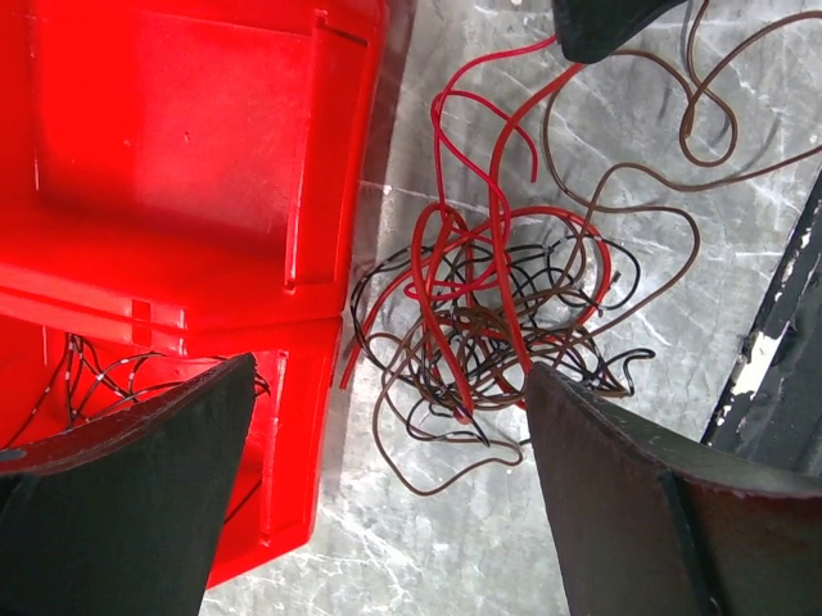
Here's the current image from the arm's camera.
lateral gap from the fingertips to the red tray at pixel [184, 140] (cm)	left by 10.0
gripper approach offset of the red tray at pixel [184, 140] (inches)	4.9
